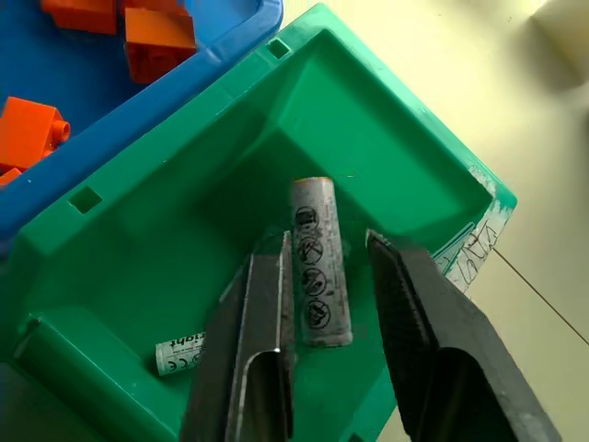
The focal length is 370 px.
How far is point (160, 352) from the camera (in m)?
0.156
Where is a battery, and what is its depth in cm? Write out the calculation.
Location: (318, 262)
Edges: (309, 178), (329, 346)
Size in pixels = sqrt((329 - 309)^2 + (346 - 178)^2) = 169 px
True size ≈ 5.9 cm
Depth = focal length * true size / size in pixels = 370 * 5.9 / 169 = 12.9 cm
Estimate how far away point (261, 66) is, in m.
0.137
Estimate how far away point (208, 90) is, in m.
0.127
